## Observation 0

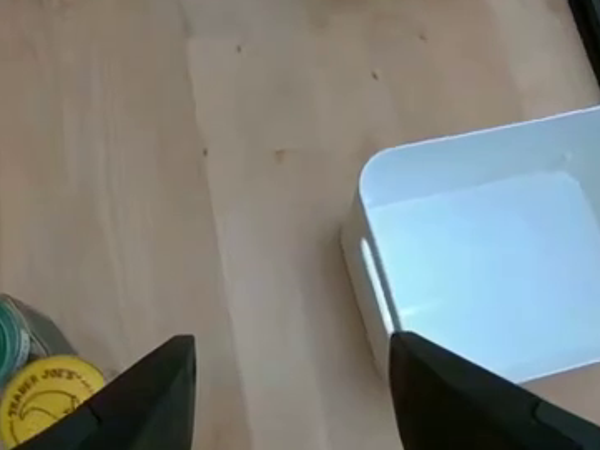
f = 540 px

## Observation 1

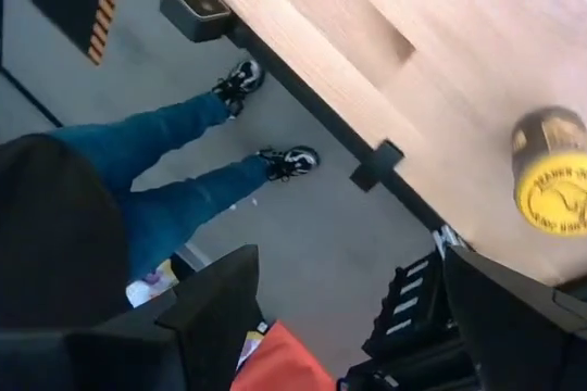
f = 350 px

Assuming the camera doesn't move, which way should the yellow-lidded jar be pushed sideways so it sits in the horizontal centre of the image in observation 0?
right
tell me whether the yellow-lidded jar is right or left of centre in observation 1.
right
